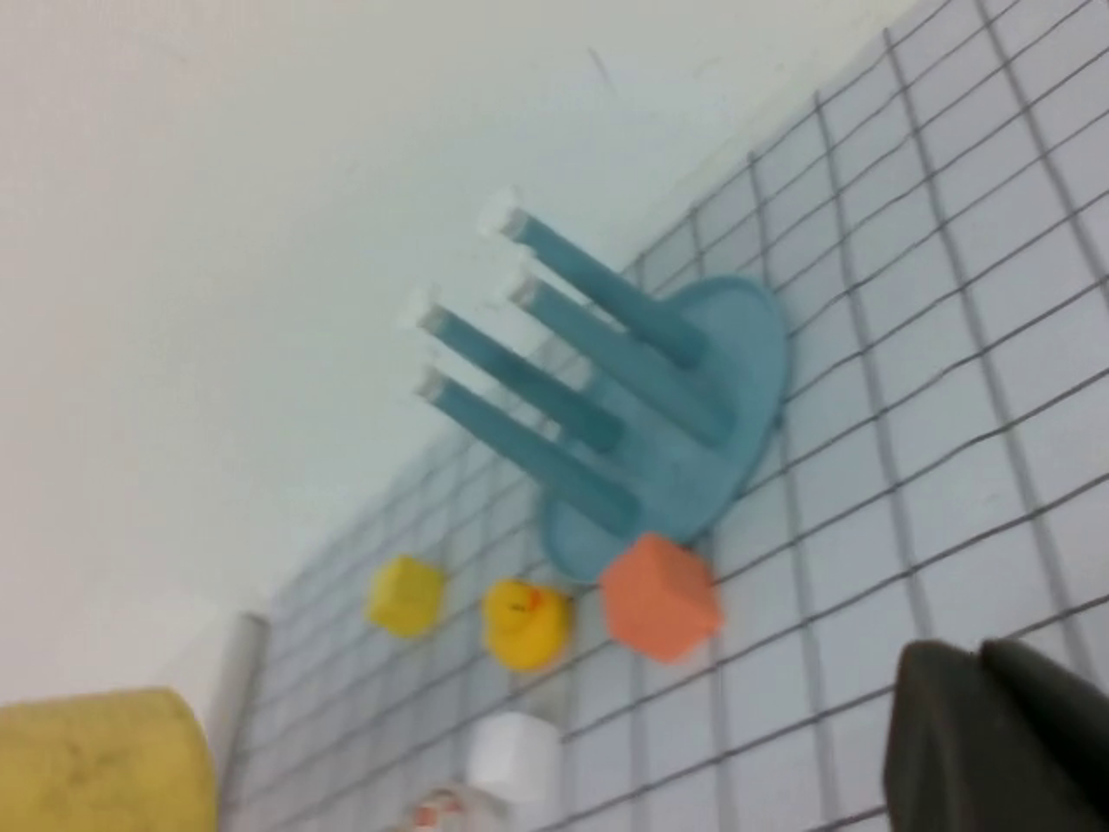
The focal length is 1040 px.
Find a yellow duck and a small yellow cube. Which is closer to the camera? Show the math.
Yellow duck: pixel (525, 616), depth ≈ 50.1 cm
Small yellow cube: pixel (406, 593), depth ≈ 64.6 cm
Compare the depths: 50.1 < 64.6
Closer: yellow duck
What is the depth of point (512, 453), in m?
0.48
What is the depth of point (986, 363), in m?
0.38
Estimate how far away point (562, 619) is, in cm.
50.6
